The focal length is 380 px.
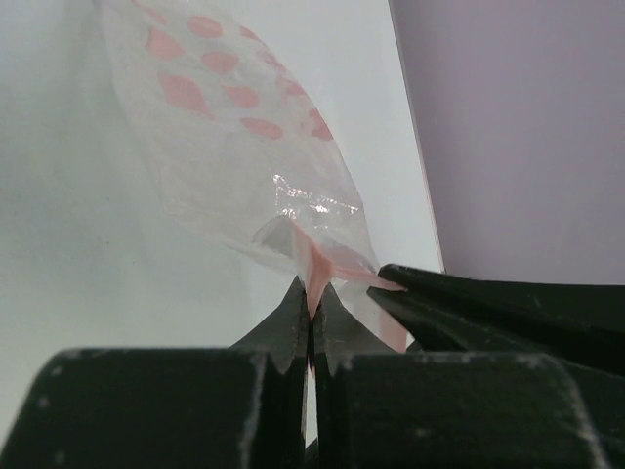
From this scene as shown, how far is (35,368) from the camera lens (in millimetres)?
256

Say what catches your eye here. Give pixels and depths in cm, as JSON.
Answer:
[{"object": "zip-top bag", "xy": [226, 117], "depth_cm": 35.7}]

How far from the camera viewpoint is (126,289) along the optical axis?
29.6 cm

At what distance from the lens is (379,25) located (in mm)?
535

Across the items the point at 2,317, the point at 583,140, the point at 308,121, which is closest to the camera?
the point at 2,317

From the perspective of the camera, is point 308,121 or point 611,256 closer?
point 308,121

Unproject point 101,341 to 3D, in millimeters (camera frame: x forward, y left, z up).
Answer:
(283, 161, -78)

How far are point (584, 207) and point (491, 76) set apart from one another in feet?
0.78

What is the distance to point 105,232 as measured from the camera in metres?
0.29

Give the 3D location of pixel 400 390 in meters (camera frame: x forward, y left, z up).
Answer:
(0.032, -0.007, -0.013)

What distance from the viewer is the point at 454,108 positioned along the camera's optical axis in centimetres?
62.4

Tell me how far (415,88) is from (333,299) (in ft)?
2.07

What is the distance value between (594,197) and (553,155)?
82 mm

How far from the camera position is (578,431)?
0.100ft

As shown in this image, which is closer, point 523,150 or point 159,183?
point 159,183

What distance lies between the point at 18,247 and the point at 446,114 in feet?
1.99

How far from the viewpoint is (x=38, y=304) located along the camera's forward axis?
25.7 cm

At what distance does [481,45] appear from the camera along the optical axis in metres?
0.57
